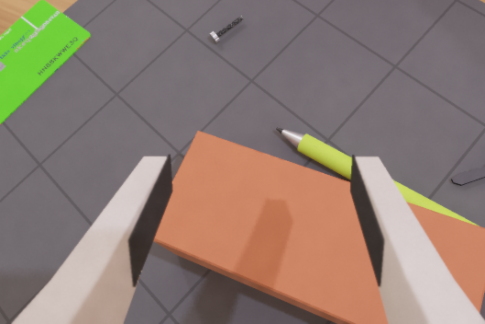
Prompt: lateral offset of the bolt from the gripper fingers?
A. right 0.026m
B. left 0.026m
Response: B

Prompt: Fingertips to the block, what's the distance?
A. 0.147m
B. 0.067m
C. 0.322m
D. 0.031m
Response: B

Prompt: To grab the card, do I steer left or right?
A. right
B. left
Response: B

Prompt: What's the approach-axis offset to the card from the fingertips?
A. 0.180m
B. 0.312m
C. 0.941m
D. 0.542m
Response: A

